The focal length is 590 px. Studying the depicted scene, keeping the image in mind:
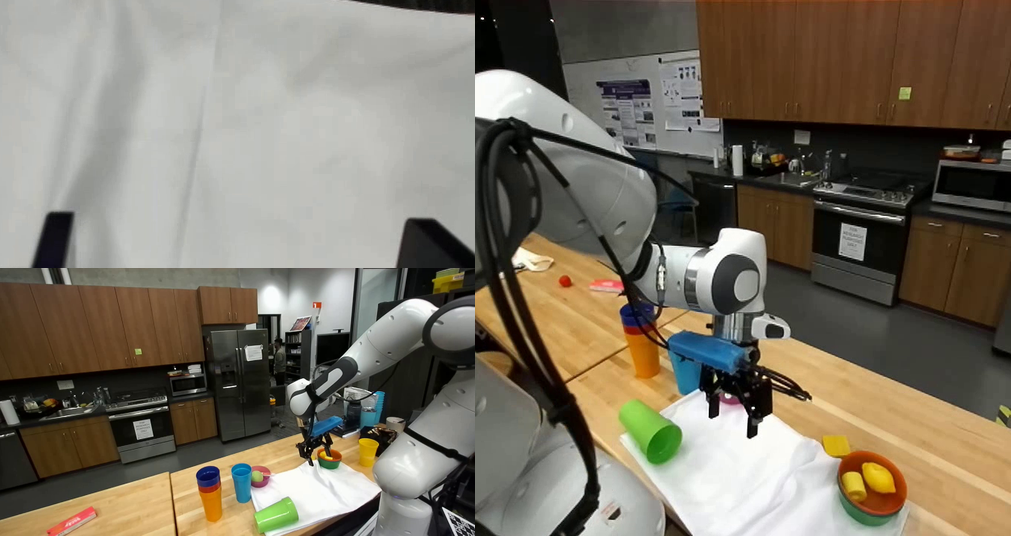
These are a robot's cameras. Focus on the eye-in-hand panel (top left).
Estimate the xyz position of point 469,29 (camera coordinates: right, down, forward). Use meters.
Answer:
(0.117, -0.053, 0.337)

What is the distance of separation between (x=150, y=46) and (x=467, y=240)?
0.202 metres

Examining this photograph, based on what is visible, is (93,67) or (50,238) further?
(93,67)

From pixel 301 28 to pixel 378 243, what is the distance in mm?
125

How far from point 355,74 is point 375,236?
0.090 metres

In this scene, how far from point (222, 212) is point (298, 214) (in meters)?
0.042

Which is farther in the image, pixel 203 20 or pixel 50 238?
pixel 203 20

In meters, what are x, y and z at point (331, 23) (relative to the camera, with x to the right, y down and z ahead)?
(0.049, -0.059, 0.339)

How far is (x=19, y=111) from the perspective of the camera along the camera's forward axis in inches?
13.14

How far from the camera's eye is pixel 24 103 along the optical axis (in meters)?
0.334

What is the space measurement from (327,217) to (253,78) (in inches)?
3.44

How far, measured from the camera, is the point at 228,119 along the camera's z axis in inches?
13.43

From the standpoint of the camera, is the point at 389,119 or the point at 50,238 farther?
the point at 389,119

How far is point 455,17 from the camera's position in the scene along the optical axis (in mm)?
335

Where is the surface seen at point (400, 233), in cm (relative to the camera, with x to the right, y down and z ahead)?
(8.8, 5.5, 34.2)

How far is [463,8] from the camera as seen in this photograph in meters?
1.426

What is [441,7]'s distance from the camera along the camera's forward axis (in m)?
1.425

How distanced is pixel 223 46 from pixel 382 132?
0.099 m

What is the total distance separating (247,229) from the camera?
33.9 cm

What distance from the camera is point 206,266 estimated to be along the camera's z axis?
33.7 cm

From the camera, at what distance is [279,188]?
1.117 feet
